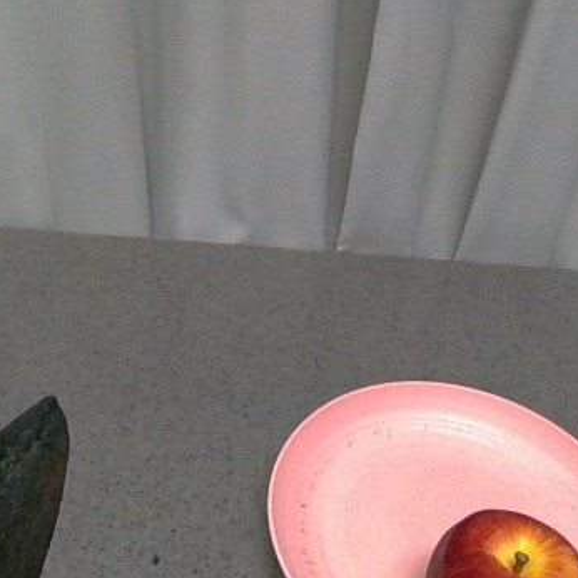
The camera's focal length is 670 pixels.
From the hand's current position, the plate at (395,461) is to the right.
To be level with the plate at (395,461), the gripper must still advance 26.1 cm.
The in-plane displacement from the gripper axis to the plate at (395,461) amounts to 7.2 cm right and 26.0 cm down.
